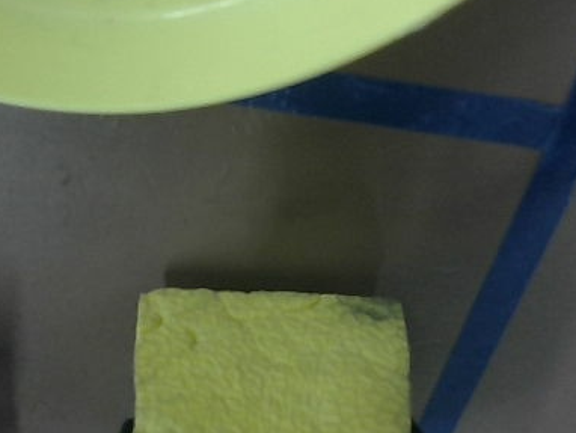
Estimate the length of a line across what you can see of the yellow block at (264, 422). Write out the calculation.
True size ≈ 5.2 cm
Opposite edges: (134, 422), (410, 422)
Apparent size = 410 − 134 = 276 px
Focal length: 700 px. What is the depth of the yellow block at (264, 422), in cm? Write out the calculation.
Depth = focal length × true size / apparent size = 700 × 5.2 / 276 = 13.2 cm
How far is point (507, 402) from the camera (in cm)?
18.5
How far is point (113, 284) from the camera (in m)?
0.17
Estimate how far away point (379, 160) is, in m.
0.15
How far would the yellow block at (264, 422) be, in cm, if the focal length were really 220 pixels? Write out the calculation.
Depth = focal length × true size / apparent size = 220 × 5.2 / 276 = 4.1 cm
